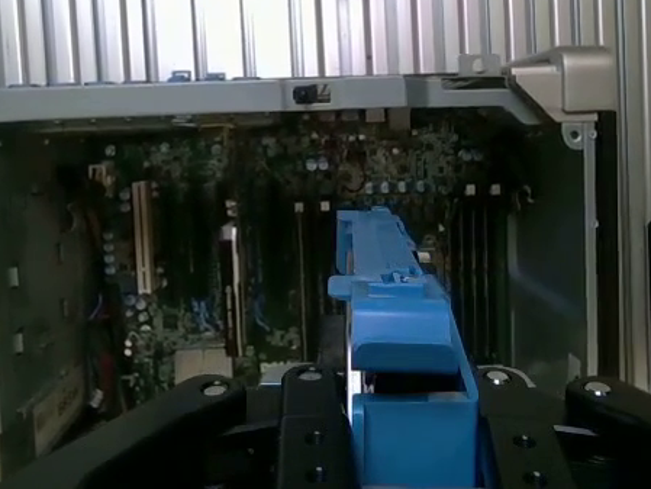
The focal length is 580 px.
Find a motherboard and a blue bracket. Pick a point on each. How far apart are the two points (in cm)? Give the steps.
Motherboard: at (183, 245), depth ≈ 44.9 cm
Blue bracket: at (415, 440), depth ≈ 10.3 cm
Difference across the image ≈ 13.5 cm
Depth difference = 44.9 − 10.3 = 34.6 cm
Total distance = √(difference across the image² + depth difference²) = √(13.5² + 34.6²) = 37.1 cm
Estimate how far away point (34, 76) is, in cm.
45.7
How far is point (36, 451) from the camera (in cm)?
34.3
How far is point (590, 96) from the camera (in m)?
0.315
